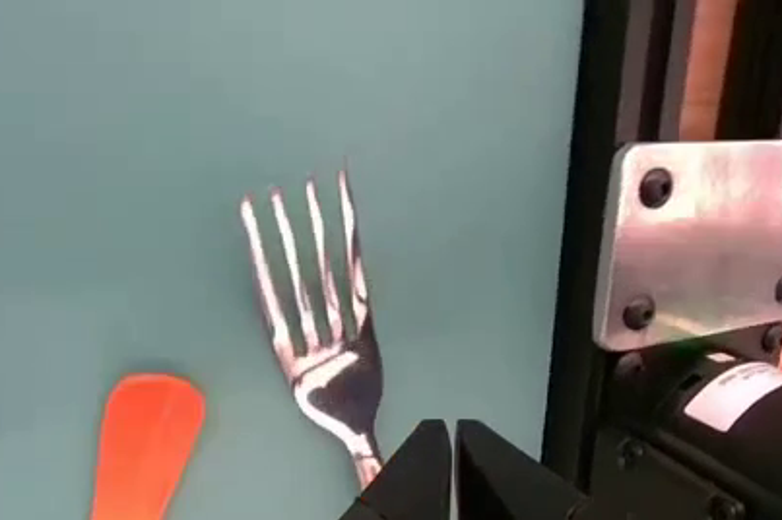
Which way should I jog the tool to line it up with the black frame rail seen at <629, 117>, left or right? right
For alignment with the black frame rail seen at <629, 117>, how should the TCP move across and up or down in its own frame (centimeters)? right by 4.2; up by 5.4
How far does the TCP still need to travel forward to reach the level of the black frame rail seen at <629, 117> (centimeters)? 6.0
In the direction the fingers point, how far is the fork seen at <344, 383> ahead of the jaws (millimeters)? 46
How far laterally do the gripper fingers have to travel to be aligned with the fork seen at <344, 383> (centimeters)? left by 2.5
